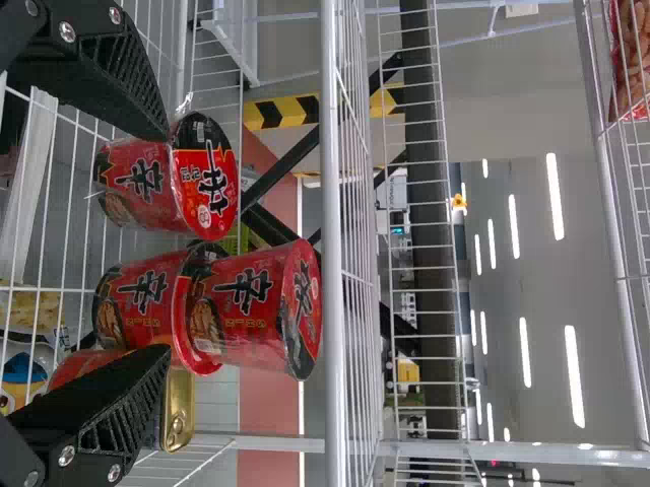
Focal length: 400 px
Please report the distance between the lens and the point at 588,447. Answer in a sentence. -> The point at 588,447 has a depth from the camera of 0.418 metres.
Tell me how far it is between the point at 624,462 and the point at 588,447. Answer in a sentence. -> The actual distance between the point at 624,462 and the point at 588,447 is close to 0.032 metres.
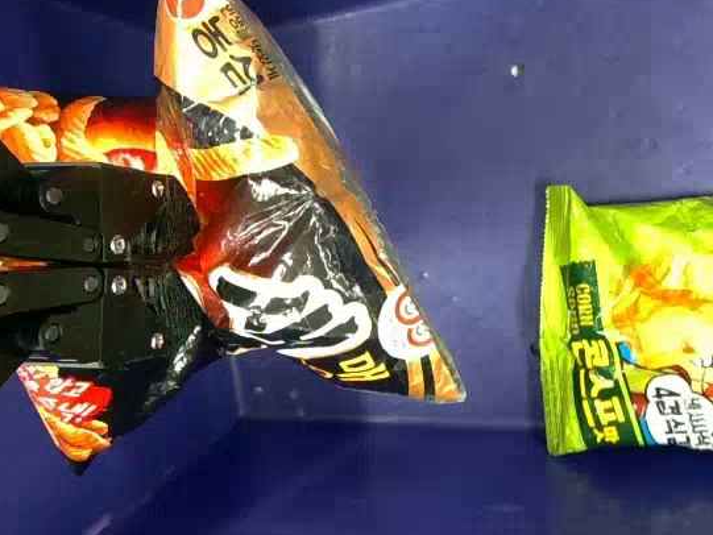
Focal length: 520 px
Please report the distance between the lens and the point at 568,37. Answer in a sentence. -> The point at 568,37 has a depth from the camera of 0.202 metres.
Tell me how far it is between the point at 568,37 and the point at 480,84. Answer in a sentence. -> The actual distance between the point at 568,37 and the point at 480,84 is close to 0.039 metres.
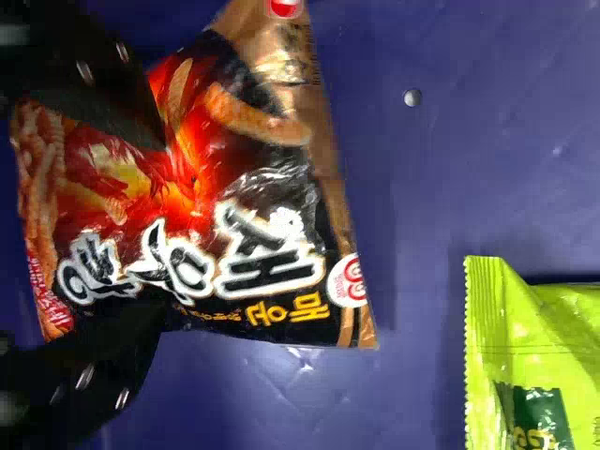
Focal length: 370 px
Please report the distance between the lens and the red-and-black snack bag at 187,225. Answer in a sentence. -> The red-and-black snack bag at 187,225 has a depth from the camera of 0.158 metres.
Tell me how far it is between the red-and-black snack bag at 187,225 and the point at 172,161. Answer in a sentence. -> The actual distance between the red-and-black snack bag at 187,225 and the point at 172,161 is close to 0.028 metres.
